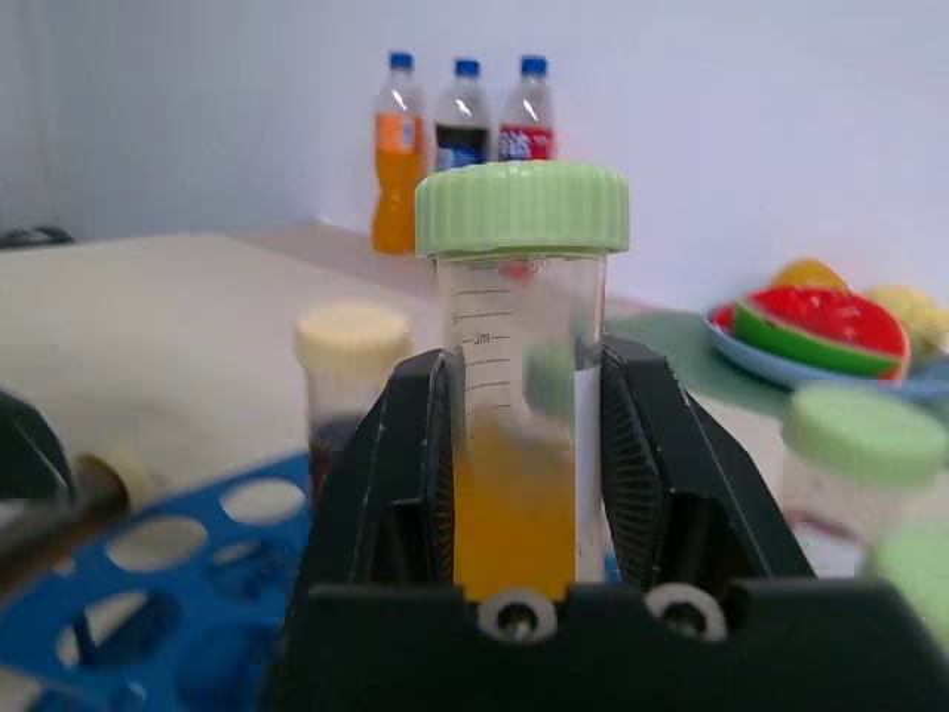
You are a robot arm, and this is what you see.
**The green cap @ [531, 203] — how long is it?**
~34 mm.

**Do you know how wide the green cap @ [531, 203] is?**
~13 mm.

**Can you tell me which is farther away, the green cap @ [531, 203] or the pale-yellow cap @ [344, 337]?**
The pale-yellow cap.

